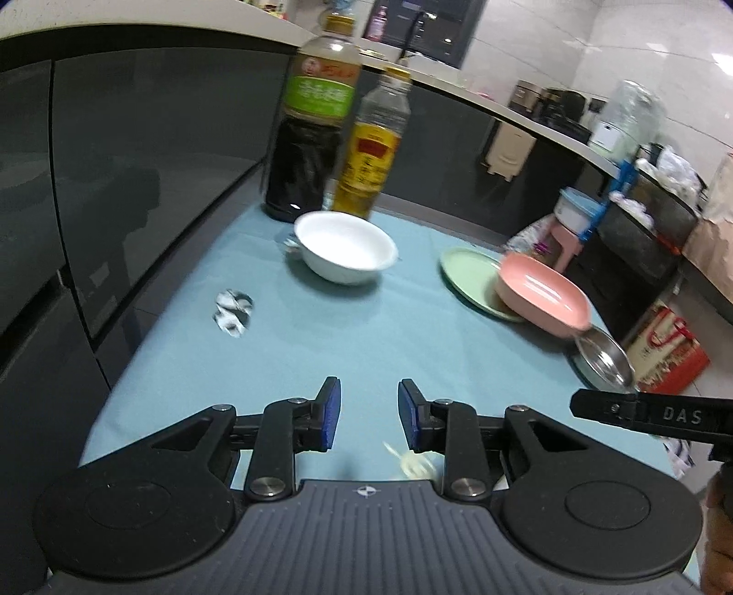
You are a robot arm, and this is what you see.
Tell me the distance between the camera and point 540,283. Give it in m.
Answer:
0.452
What's the distance between point 270,441 and point 328,459 (m)?
Answer:
0.143
What's nearer the camera in this picture, point 560,74 or point 328,459?
Answer:
point 328,459
What's the depth to point 270,441 (m)?
Answer:
0.079
